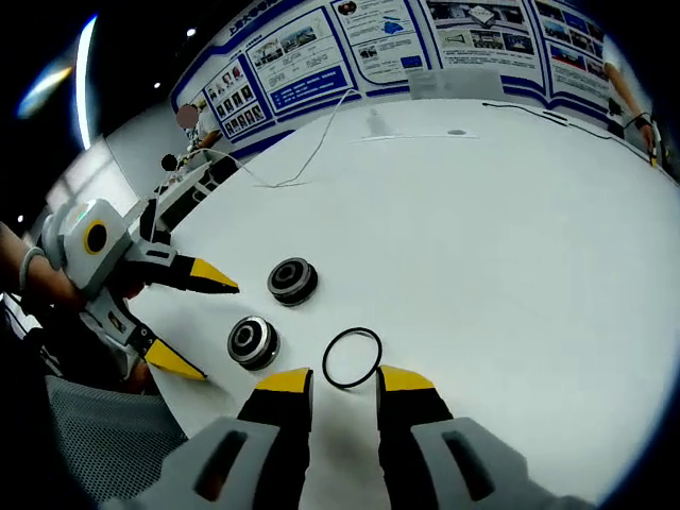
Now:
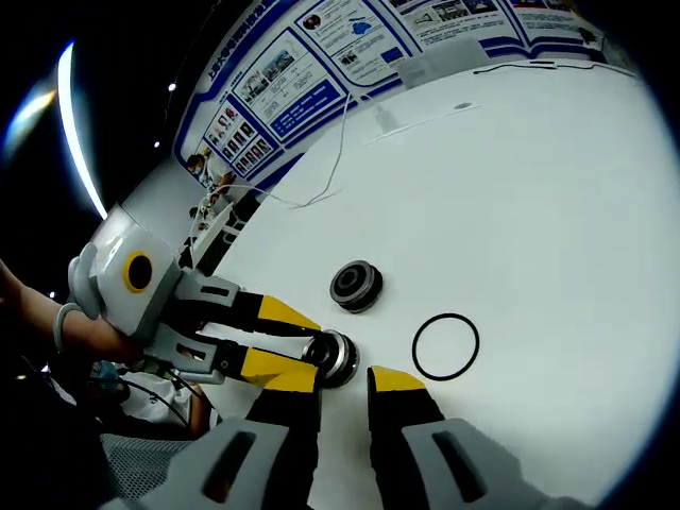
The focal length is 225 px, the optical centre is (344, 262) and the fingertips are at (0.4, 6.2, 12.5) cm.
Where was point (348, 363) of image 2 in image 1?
[268, 350]
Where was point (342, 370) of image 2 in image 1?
[261, 355]
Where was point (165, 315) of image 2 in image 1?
[110, 278]
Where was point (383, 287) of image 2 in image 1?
[316, 287]
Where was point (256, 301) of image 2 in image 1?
[189, 262]
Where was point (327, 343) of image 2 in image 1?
[252, 328]
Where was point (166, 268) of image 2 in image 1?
[117, 238]
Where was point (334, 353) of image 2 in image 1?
[256, 338]
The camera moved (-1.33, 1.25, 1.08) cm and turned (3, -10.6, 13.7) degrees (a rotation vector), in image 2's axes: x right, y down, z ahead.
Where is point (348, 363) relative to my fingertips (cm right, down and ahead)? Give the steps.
In image 1: (268, 350)
Lens distortion: too large to triangulate
Depth by eye ≈ 14.1 cm
Right of the camera ≈ 0.3 cm
Down from the camera ≈ 6.8 cm
Offset = (right, down, depth) - fingertips = (0.3, 6.8, 14.1) - (0.4, 6.2, 12.5) = (-0.1, 0.6, 1.6) cm
Between the fingers? no
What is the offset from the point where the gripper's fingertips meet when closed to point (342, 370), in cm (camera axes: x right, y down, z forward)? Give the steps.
In image 1: (261, 355)
Lens distortion: too large to triangulate
Depth by eye ≈ 13.7 cm
Right of the camera ≈ -0.1 cm
Down from the camera ≈ 7.1 cm
Offset = (right, down, depth) - fingertips = (-0.1, 7.1, 13.7) - (0.4, 6.2, 12.5) = (-0.5, 0.9, 1.2) cm
Between the fingers? maybe
